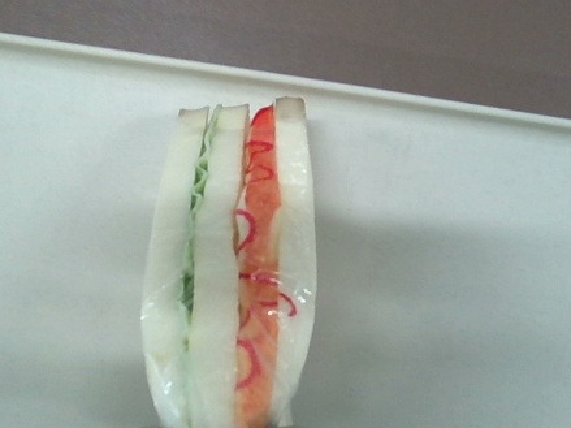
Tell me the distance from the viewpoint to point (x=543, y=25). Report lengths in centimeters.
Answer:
about 22.5 centimeters
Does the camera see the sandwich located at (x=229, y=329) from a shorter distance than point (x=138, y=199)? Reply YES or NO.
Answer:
YES
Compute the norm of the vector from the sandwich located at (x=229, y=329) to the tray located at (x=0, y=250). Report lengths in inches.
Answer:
about 5.9 inches
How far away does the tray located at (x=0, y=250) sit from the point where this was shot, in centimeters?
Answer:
about 22.2 centimeters
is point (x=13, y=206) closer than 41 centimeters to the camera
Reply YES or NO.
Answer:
YES
